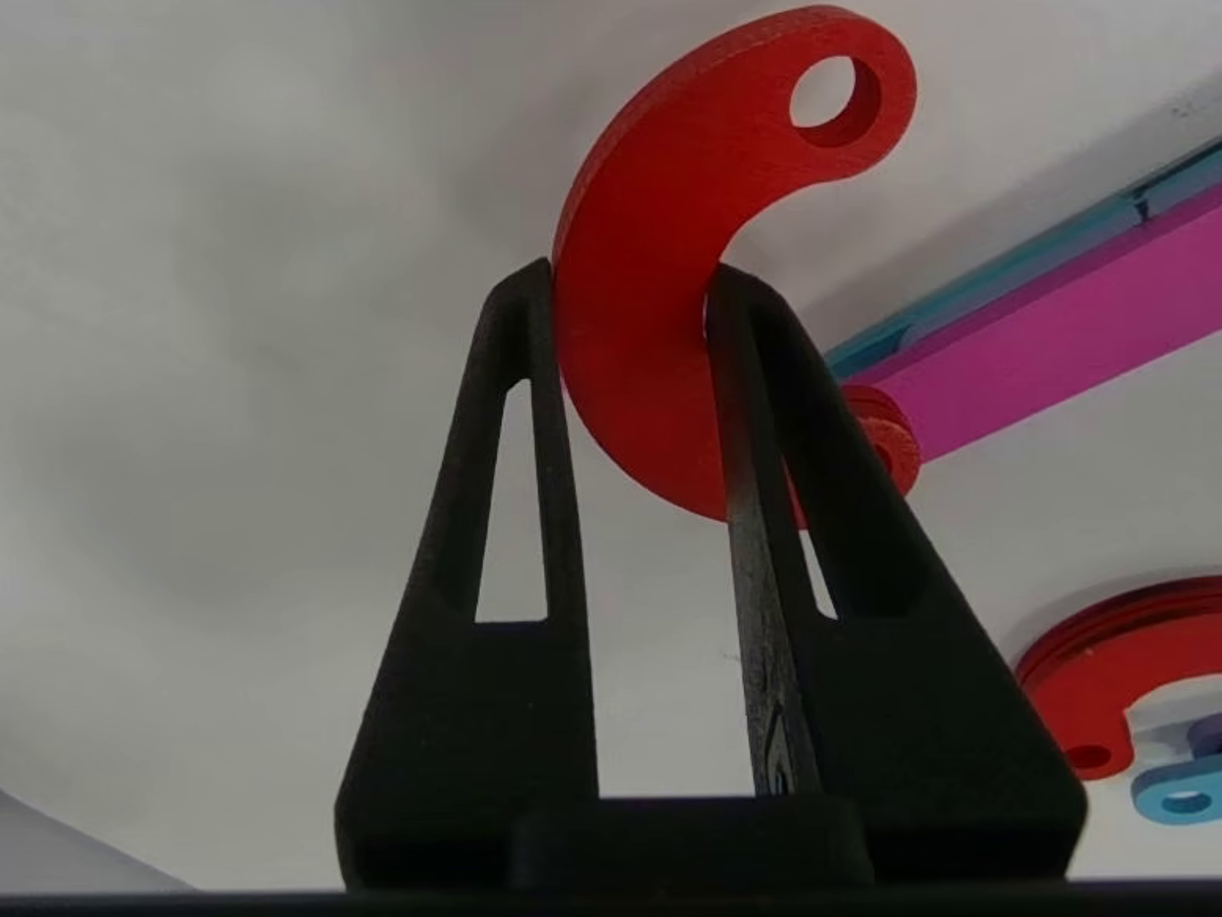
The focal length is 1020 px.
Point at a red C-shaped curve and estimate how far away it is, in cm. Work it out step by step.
Location: (702, 156)
Edge pixels: (603, 447), (808, 8)
Size in pixels = sqrt((808 - 603)^2 + (447 - 8)^2) = 485 px
Real size ≈ 6.1 cm
Depth = focal length * real size / size in pixels = 1020 * 6.1 / 485 = 12.8 cm
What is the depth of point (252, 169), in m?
0.159
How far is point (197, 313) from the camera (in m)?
0.181
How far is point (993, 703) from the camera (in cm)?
7.2
